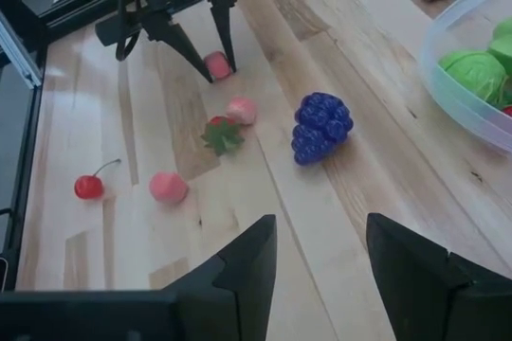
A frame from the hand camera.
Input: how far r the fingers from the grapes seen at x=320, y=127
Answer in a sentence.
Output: Distance is 148 millimetres.
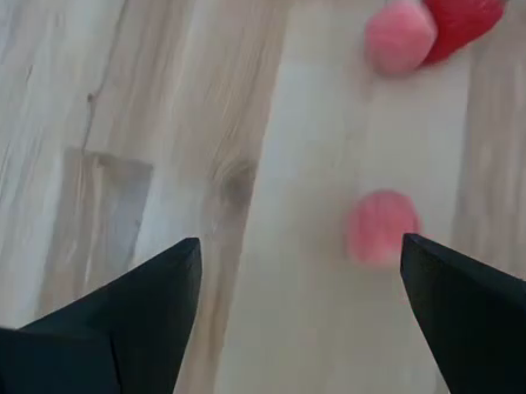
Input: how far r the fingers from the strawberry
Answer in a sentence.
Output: Distance is 122 millimetres.
